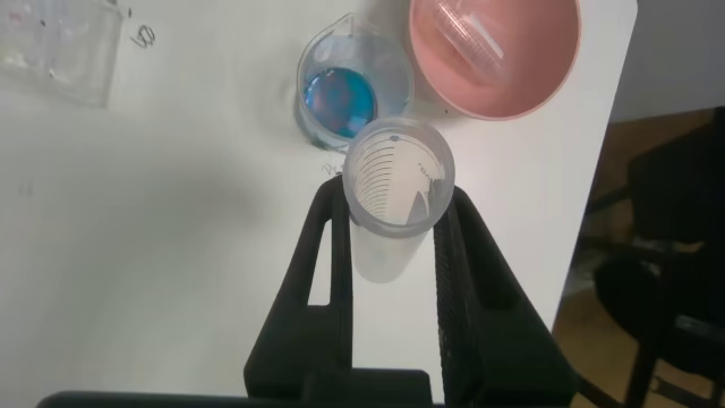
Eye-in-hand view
**The spot at (108,247) is less than 500 mm from camera, true?
A: Yes B: No**
A

**What's nearer the camera in this picture, the spot at (690,331) or the spot at (79,343)?
A: the spot at (690,331) B: the spot at (79,343)**
B

**which is deeper the spot at (51,241) or the spot at (698,297)
A: the spot at (51,241) B: the spot at (698,297)**
B

**Give the 3D distance separating the spot at (108,247) and the spot at (698,297).
A: 1827 mm B: 1025 mm**
B

**Checking: how far is the spot at (553,47) from my camera right now?
A: 152 mm B: 322 mm C: 221 mm D: 105 mm**
B

